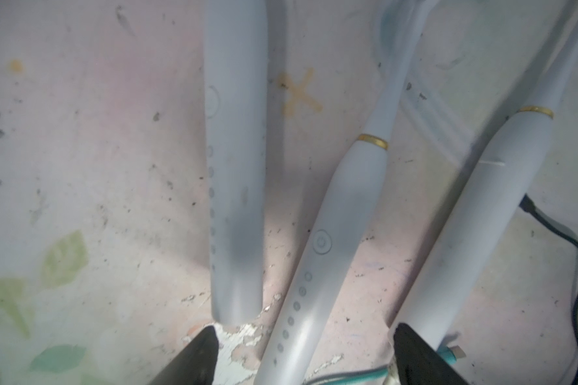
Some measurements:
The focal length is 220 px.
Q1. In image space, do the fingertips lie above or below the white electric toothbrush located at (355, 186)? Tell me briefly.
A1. The fingertips appear below the white electric toothbrush located at (355, 186) in the picture.

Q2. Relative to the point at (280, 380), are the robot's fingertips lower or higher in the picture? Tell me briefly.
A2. In the picture, the robot's fingertips appear higher than the point at (280, 380).

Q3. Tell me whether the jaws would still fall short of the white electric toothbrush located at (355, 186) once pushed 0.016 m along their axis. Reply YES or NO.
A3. YES

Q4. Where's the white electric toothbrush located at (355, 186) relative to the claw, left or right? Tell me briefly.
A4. The answer is right.

